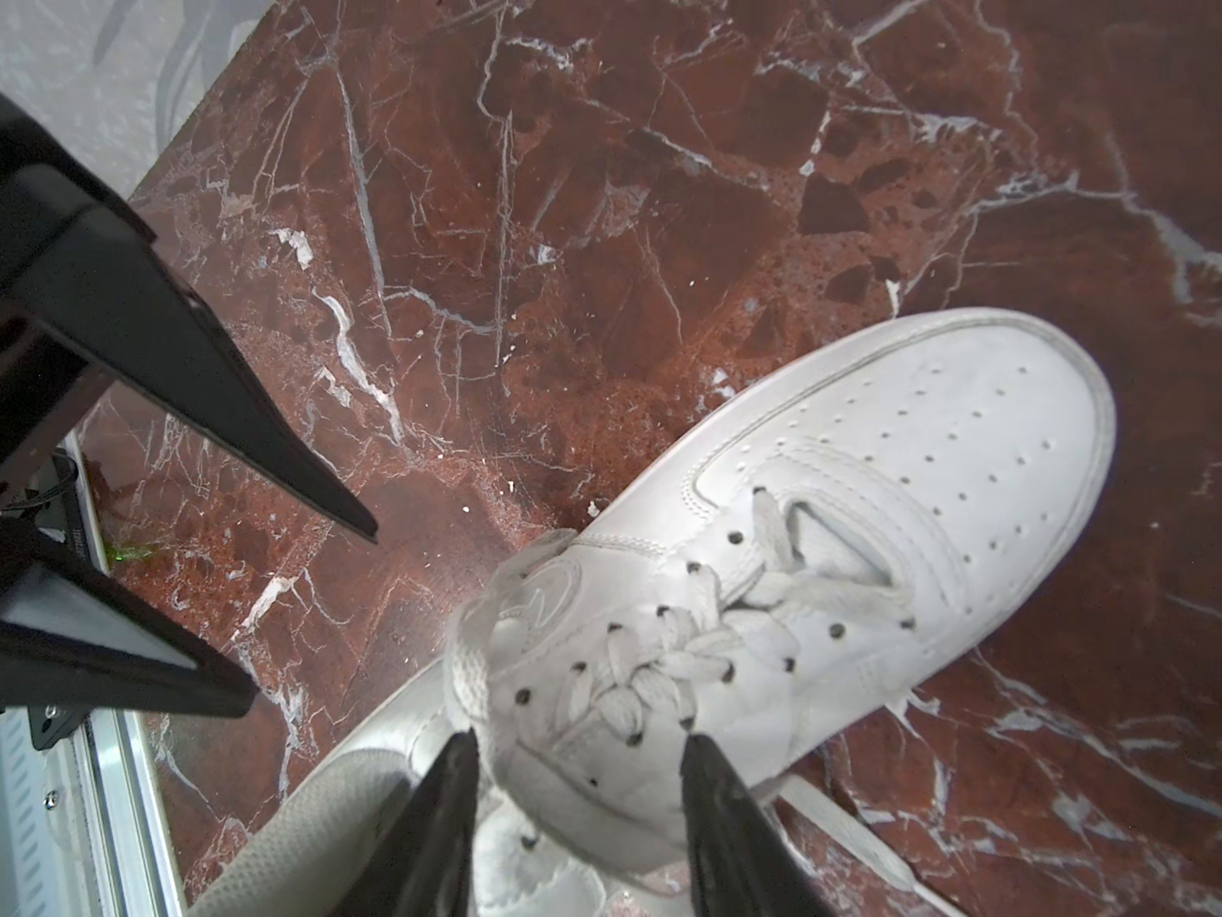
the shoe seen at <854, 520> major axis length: 167mm.
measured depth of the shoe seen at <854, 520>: 122mm.
